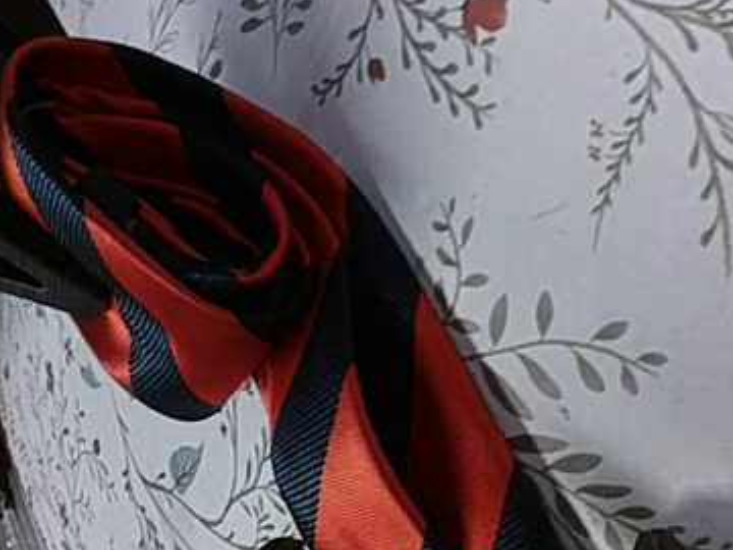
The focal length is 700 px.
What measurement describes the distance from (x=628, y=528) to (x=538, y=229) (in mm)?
51

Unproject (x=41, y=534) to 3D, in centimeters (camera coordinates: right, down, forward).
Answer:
(-21.5, 17.1, 40.5)

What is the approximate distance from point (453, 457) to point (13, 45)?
128mm

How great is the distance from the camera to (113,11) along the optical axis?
0.280 meters

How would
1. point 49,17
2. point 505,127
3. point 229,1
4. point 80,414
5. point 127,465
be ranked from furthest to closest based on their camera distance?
1. point 80,414
2. point 127,465
3. point 229,1
4. point 49,17
5. point 505,127

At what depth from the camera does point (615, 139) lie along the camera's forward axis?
9.9cm

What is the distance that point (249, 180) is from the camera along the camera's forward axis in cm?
14.3

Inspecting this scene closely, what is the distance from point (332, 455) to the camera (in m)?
0.125

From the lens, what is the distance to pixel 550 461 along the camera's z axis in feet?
0.360

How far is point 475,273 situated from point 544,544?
0.048 meters

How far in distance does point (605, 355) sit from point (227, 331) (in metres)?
0.069

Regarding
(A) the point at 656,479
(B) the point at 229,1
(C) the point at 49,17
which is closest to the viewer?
(A) the point at 656,479

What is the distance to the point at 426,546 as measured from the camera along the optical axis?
11.2 centimetres

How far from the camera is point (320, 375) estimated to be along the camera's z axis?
131 mm

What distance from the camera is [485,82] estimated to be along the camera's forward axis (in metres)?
0.119

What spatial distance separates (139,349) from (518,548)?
0.296 ft

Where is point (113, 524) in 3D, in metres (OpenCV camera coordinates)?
(-0.113, 0.110, 0.282)

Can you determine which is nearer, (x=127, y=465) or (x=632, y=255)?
(x=632, y=255)

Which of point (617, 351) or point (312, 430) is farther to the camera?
point (312, 430)

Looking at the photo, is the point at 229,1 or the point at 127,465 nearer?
the point at 229,1

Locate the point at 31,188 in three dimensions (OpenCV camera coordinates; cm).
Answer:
(-6.7, -1.6, 12.8)

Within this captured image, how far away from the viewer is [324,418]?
12.7cm

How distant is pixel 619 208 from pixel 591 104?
0.057ft
